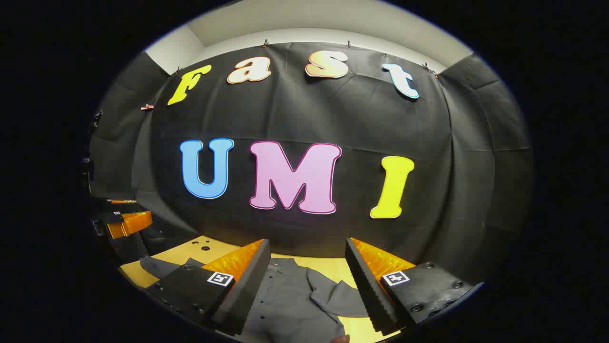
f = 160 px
Need depth of point <185, 151> from the camera. Tell me briefly.
Answer: Around 543 millimeters.
Need depth of point <260, 71> from the camera. Tell me briefly.
Answer: Around 536 millimeters.
Need depth of point <319, 159> from the camera. Tell me briefly.
Answer: Around 559 millimeters.
Need depth of point <336, 256> from the camera. Tell me briefly.
Answer: Around 658 millimeters.
Need depth of point <249, 89> from the camera. Tell me briefly.
Answer: Around 543 millimeters.
Need depth of point <394, 135> from the camera. Tell me briefly.
Answer: Around 536 millimeters.
